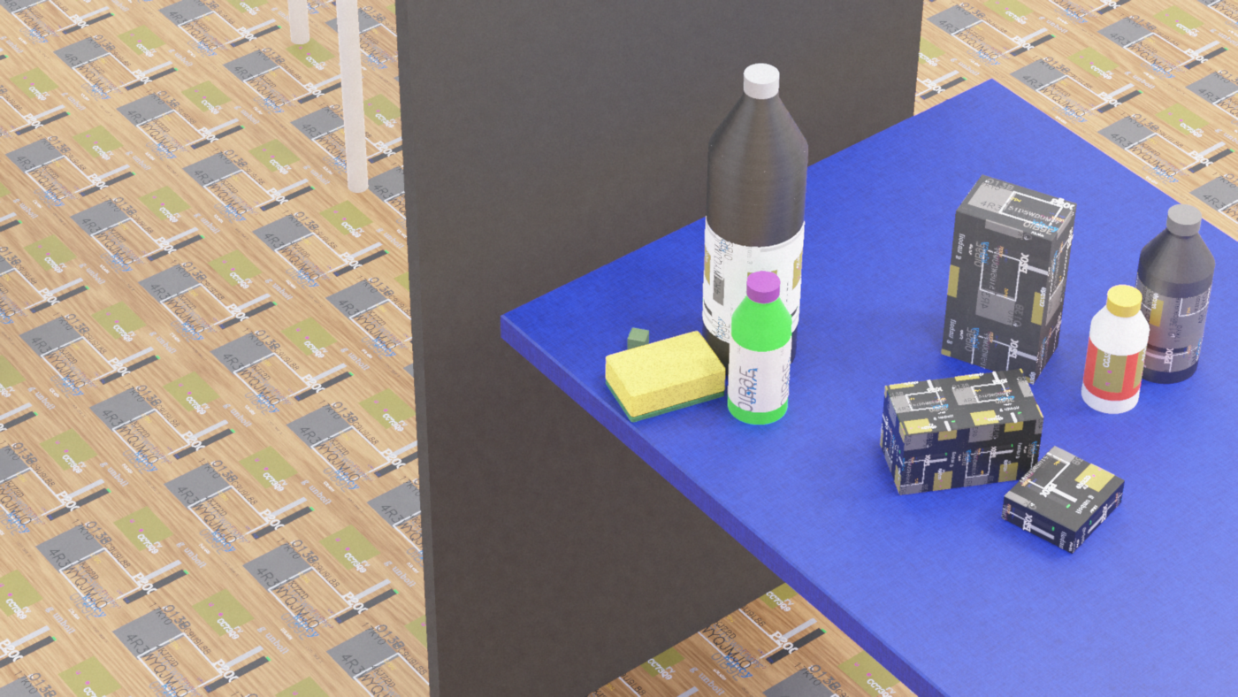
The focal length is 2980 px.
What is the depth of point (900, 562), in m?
2.555
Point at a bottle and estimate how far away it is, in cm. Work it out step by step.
Position in the image: (753, 206)
Endpoints: (705, 218), (803, 221)
Span in the image = sqrt((803 - 705)**2 + (221 - 218)**2) = 98 px
Physical span ~ 8.6 cm
Distance = focal length * physical span / span in the image = 2980 * 8.6 / 98 = 261.5 cm
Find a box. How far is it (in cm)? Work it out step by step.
Position in the image: (1063, 499)
Endpoints: (1022, 478), (1104, 519)
Span in the image = sqrt((1104 - 1022)**2 + (519 - 478)**2) = 92 px
Physical span ~ 7.9 cm
Distance = focal length * physical span / span in the image = 2980 * 7.9 / 92 = 255.9 cm
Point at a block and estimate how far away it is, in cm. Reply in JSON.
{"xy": [638, 338], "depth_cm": 275.4}
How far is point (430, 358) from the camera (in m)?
2.962
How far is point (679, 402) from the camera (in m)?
2.698
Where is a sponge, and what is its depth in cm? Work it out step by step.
Position in the image: (665, 376)
Endpoints: (611, 391), (719, 361)
Span in the image = sqrt((719 - 611)**2 + (391 - 361)**2) = 112 px
Physical span ~ 10.1 cm
Distance = focal length * physical span / span in the image = 2980 * 10.1 / 112 = 268.7 cm
